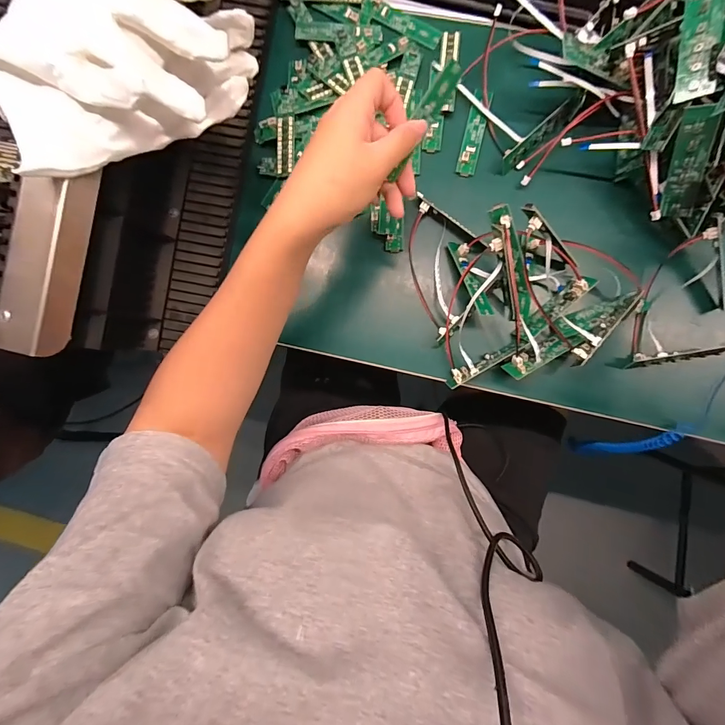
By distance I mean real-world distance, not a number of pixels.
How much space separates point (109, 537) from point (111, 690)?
8.5 centimetres

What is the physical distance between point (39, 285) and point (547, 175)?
41.7 cm

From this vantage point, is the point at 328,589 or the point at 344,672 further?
the point at 328,589

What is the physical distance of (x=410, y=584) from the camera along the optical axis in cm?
24.0

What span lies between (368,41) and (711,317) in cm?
41.6

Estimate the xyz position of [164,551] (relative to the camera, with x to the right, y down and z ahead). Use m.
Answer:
(-0.119, 0.113, 0.223)

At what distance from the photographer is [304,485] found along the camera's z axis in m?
0.321

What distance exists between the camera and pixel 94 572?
201mm

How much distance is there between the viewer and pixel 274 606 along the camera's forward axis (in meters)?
0.214

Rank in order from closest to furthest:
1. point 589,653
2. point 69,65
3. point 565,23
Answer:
1. point 69,65
2. point 589,653
3. point 565,23

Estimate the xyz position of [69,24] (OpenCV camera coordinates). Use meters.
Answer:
(-0.159, -0.184, 0.203)

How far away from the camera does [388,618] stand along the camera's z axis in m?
0.232

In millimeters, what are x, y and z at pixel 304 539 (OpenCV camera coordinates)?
(-39, 117, 246)

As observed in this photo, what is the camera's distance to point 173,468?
0.260 meters

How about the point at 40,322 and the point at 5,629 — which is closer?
the point at 5,629

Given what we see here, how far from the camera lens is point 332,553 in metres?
0.242

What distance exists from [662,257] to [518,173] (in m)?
0.152

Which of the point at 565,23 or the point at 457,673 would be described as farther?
the point at 565,23

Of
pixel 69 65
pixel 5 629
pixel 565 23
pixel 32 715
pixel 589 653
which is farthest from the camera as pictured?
pixel 565 23

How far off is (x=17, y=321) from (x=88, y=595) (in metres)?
0.159

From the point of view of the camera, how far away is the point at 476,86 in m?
0.361

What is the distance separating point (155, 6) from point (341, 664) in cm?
38.2

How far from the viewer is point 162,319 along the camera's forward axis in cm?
35.6
